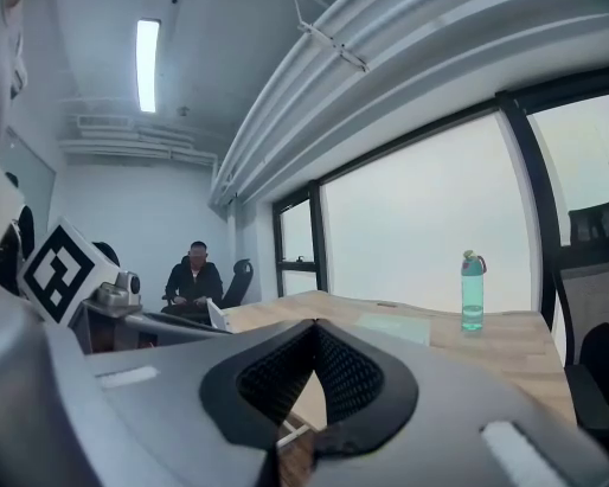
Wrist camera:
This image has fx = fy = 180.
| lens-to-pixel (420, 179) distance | 0.99 m |
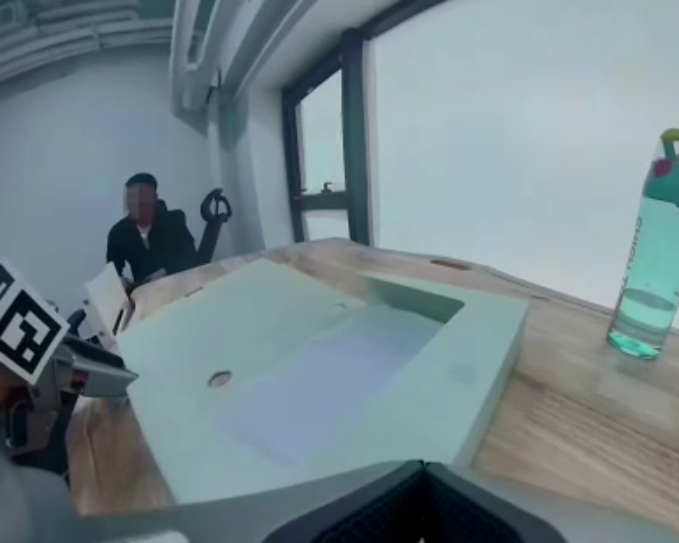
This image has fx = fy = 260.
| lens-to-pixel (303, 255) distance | 0.88 m |
